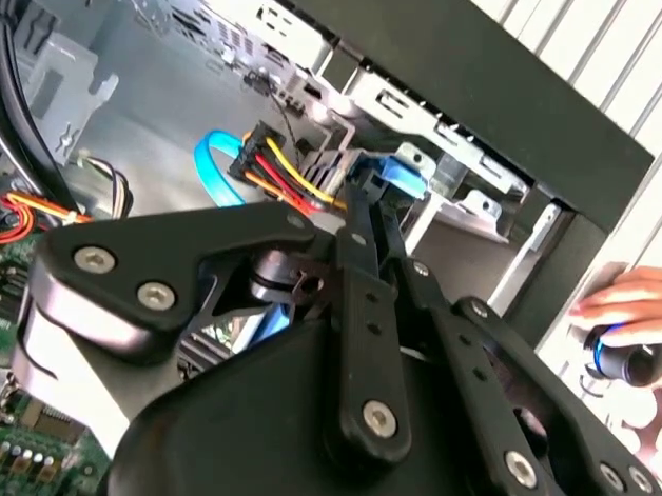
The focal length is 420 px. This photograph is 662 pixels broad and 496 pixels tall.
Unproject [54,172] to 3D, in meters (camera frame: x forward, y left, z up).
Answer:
(0.191, 0.129, 0.035)

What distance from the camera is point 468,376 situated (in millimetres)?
81

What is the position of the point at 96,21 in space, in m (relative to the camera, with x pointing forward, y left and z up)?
(0.244, 0.139, 0.135)

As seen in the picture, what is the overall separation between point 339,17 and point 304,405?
117 millimetres

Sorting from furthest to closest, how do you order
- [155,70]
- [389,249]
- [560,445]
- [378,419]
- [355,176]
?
[155,70] > [355,176] > [389,249] > [560,445] > [378,419]

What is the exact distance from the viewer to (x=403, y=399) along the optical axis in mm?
70

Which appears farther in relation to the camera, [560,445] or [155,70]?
[155,70]

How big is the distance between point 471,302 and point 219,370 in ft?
0.253

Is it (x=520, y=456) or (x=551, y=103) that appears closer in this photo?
(x=520, y=456)

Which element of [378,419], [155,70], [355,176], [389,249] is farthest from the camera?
[155,70]

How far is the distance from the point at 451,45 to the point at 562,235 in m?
0.085

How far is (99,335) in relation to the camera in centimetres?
6.7

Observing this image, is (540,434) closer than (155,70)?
Yes

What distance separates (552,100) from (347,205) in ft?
0.277

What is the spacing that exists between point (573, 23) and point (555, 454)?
35.9 centimetres

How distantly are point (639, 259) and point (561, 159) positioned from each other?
0.310 metres

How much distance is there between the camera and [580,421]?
0.290 feet

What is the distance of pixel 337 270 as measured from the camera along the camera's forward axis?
0.333ft

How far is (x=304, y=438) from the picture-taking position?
0.063m

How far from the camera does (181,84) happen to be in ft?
0.926

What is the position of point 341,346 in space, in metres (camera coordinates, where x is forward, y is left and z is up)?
(0.076, -0.002, -0.018)

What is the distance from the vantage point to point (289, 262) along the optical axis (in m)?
0.109

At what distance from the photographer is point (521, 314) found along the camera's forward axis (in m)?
0.166
